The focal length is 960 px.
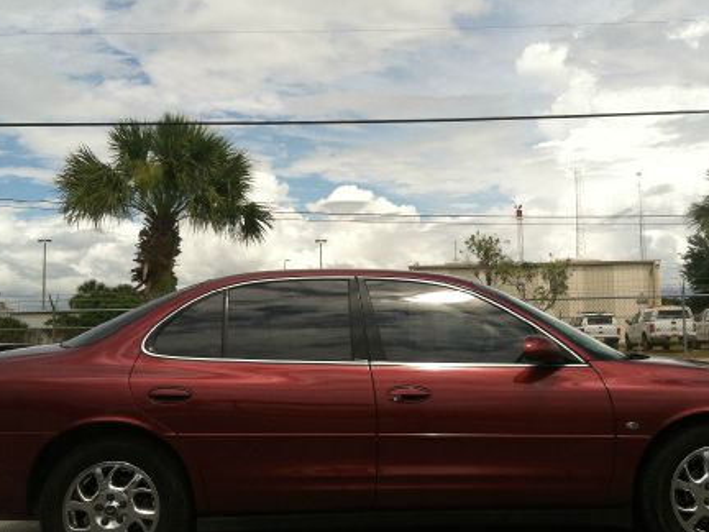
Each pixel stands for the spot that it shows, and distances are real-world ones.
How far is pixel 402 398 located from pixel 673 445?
133 cm

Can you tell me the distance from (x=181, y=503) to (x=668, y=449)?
235 cm

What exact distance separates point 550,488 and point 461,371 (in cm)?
70

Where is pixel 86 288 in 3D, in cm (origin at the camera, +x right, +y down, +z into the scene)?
(-873, 70, 3221)

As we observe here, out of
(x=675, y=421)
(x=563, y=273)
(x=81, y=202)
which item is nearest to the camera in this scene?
(x=675, y=421)

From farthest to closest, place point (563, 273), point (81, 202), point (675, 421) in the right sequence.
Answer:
point (563, 273)
point (81, 202)
point (675, 421)

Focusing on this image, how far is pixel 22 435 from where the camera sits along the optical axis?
474 centimetres

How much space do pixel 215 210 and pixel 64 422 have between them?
15051 millimetres

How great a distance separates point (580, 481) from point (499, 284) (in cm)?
2977

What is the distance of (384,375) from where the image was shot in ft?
15.5

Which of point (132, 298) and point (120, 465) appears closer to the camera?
point (120, 465)

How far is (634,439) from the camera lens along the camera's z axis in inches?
182

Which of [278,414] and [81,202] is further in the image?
[81,202]

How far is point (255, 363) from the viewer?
4824mm

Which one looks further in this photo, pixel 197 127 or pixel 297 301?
pixel 197 127

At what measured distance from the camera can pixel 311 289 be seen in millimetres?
5043

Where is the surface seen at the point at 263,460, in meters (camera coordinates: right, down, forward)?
(-0.43, 0.92, 4.69)

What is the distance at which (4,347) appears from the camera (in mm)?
5453

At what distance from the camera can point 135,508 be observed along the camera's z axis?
472 centimetres

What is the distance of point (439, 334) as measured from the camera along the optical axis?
4.86 meters

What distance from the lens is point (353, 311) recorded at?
495 cm

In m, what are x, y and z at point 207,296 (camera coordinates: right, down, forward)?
(-0.75, 0.15, 5.03)

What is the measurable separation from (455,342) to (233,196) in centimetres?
1538
